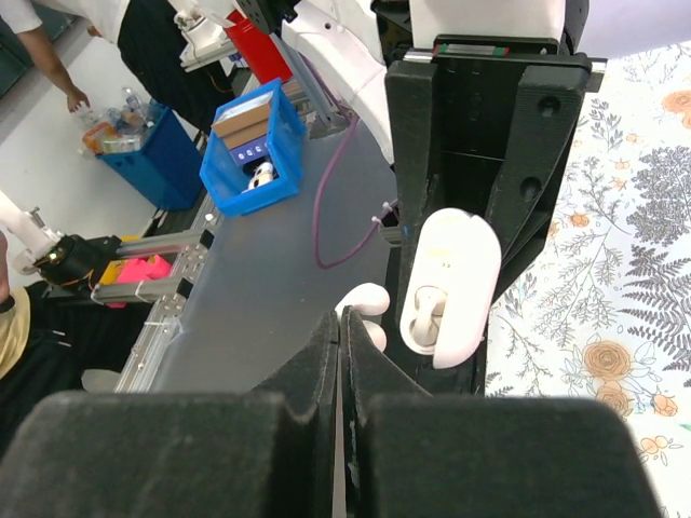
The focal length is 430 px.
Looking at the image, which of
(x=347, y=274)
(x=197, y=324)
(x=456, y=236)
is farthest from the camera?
(x=197, y=324)

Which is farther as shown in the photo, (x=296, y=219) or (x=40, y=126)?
(x=40, y=126)

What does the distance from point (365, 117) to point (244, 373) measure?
15.14 inches

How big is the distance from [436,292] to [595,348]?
1.061 ft

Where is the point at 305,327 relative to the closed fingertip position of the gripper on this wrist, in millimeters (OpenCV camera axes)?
(-56, 71, 451)

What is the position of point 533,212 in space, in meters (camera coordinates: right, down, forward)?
(0.091, -0.025, 0.205)

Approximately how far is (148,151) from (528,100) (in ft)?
7.462

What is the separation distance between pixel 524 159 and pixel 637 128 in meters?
0.493

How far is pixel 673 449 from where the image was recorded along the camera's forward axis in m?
0.353

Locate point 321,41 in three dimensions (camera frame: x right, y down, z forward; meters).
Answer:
(-0.026, -0.236, 0.447)

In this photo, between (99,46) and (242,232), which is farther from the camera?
(99,46)

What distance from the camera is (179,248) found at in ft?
2.762

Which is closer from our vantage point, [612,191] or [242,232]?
[612,191]

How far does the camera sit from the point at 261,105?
77.6 centimetres

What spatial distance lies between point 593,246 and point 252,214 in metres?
0.568

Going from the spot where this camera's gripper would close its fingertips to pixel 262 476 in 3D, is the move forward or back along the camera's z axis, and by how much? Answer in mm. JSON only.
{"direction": "back", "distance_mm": 115}

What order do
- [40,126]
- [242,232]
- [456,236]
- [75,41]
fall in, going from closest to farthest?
[456,236]
[242,232]
[40,126]
[75,41]

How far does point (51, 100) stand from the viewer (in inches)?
80.05

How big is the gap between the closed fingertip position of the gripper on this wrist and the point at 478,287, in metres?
0.057

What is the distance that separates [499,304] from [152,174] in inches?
84.30

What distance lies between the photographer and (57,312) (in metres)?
0.930

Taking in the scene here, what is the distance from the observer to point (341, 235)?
0.667m

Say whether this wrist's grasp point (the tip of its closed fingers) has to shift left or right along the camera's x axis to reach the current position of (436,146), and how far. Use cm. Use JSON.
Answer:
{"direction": "right", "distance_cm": 4.3}

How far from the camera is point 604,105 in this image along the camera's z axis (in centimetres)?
58.0

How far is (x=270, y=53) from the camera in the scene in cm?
93.6

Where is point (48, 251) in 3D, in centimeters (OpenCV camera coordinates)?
(-59.6, -2.4, 84.0)

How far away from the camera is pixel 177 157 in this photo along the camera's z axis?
2289mm
